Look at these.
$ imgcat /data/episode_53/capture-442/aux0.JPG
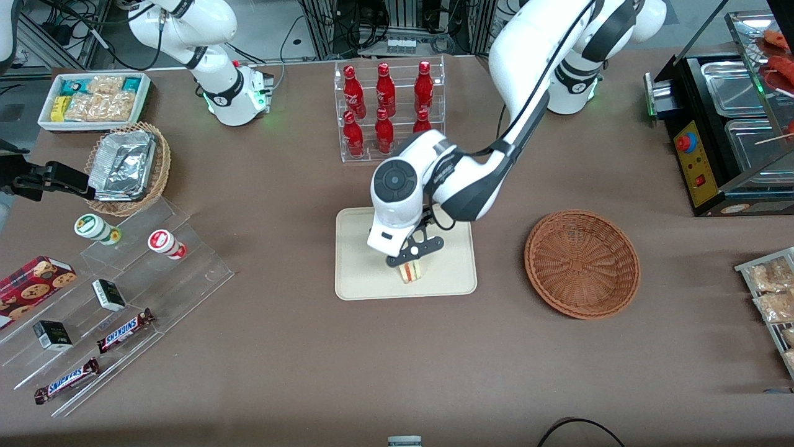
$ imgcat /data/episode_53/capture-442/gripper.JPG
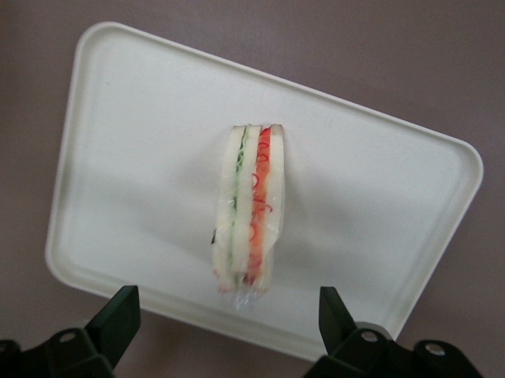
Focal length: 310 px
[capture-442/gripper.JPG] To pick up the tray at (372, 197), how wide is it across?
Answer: 273 mm
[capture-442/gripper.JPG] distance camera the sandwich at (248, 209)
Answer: 235 mm
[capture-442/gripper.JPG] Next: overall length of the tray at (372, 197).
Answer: 391 mm
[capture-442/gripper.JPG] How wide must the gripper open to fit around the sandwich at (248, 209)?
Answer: 51 mm
